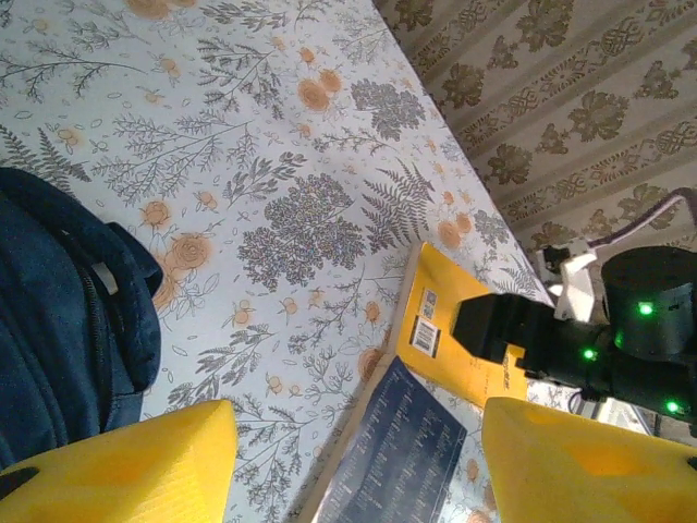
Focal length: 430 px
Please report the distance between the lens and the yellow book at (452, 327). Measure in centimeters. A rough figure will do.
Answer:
41
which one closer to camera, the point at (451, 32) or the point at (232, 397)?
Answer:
point at (232, 397)
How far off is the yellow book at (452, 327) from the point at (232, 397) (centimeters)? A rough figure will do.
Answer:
21
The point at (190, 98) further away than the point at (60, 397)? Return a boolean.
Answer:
true
